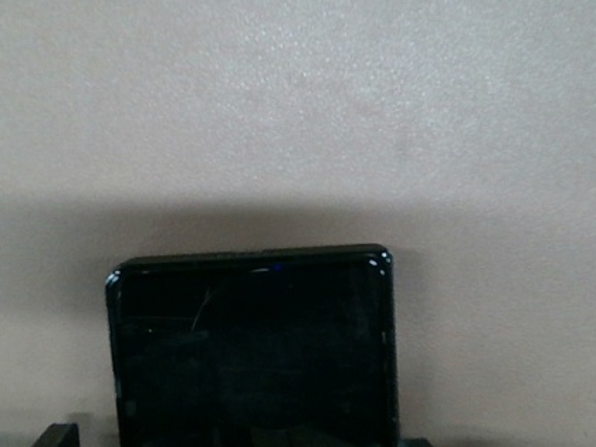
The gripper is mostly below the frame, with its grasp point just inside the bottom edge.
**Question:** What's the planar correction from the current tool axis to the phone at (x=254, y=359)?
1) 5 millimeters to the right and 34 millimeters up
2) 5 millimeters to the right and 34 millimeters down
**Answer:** 1) 5 millimeters to the right and 34 millimeters up

